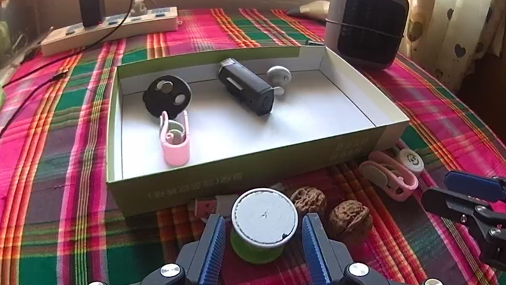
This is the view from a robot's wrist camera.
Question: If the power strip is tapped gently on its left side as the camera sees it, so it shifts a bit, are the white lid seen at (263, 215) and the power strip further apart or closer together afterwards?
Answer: Closer together

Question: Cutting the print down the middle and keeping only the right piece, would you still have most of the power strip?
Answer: No

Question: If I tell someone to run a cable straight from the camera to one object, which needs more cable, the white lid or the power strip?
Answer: The power strip

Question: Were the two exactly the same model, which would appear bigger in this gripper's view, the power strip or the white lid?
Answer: The white lid

